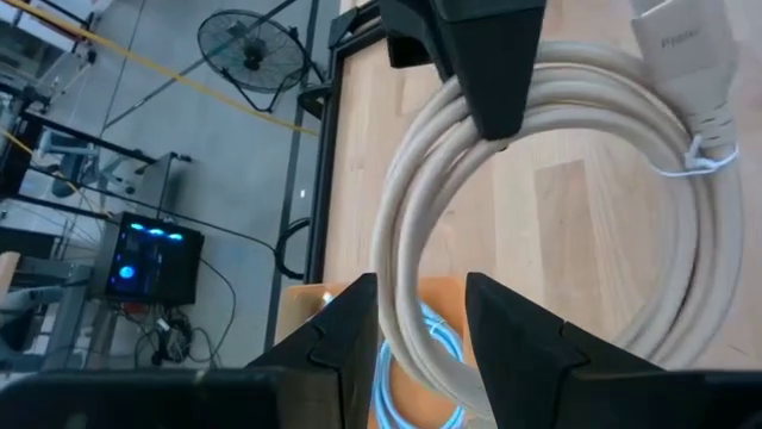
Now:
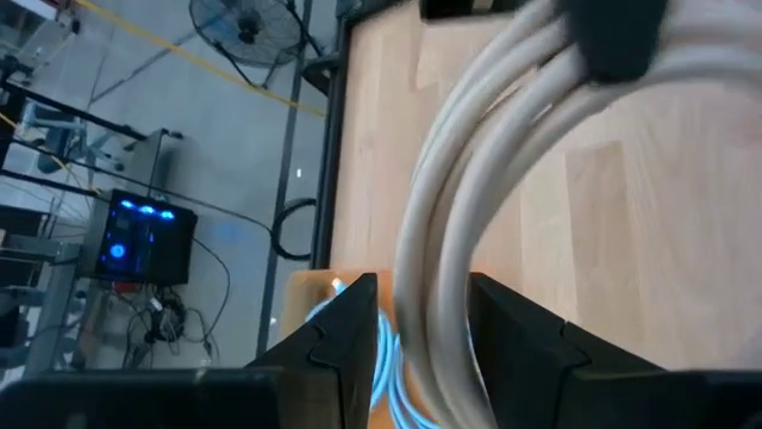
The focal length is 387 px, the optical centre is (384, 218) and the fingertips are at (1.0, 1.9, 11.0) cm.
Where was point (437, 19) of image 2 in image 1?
[404, 67]
